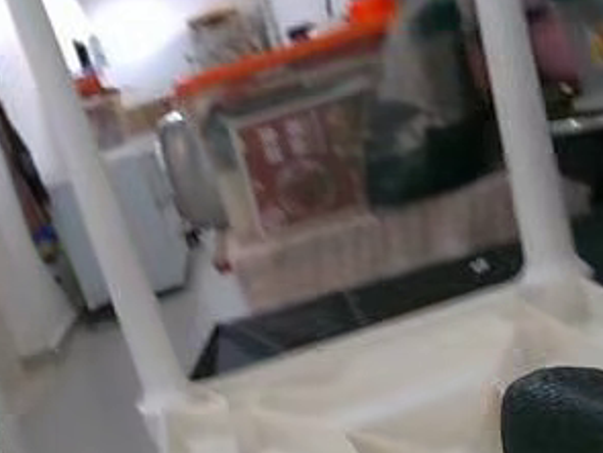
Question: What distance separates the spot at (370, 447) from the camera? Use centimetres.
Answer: The spot at (370, 447) sits about 51.9 centimetres away.

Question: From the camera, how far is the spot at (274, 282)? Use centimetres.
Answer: It's about 132.8 centimetres away.

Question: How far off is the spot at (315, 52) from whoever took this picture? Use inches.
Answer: It's roughly 51.4 inches from the lens.

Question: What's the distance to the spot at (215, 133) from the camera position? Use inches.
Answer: About 52.2 inches.

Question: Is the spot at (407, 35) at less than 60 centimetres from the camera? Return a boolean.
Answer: False

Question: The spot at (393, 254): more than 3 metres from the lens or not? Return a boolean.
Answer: False

